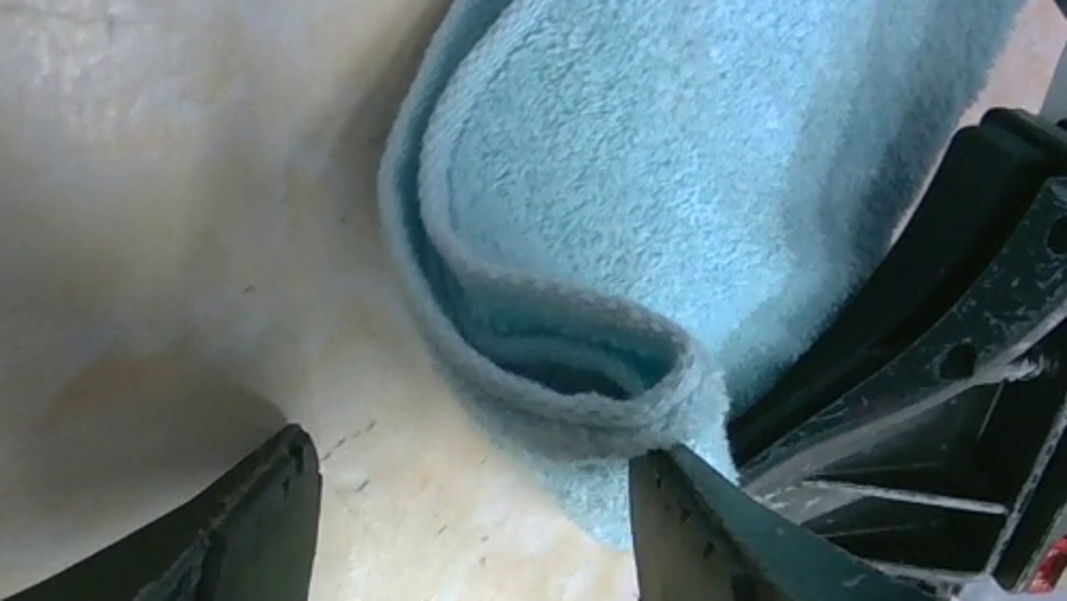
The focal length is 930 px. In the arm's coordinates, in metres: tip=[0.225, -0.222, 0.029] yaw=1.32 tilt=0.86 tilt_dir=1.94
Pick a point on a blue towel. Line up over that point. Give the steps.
Blue towel: at (723, 35)
Going straight down, the gripper lands at: (386, 401)
Error right in the picture ≈ 0.076 m
Error up in the picture ≈ 0.059 m
Picture right, in the arm's axes = (cos(yaw), sin(yaw)) = (cos(1.32), sin(1.32)) = (0.248, 0.969)
Picture up, in the arm's axes = (-sin(yaw), cos(yaw)) = (-0.969, 0.248)
Move = error right × picture right + error up × picture up = 0.076 × (0.248, 0.969) + 0.059 × (-0.969, 0.248) = (-0.038, 0.088) m
Target = tip + move = (0.225, -0.222) + (-0.038, 0.088) = (0.187, -0.134) m
Distance to move = √((-0.038)² + 0.088²) = 0.096 m
Lined up already (within 0.02 m)? 0.096 ≥ 0.02, so no
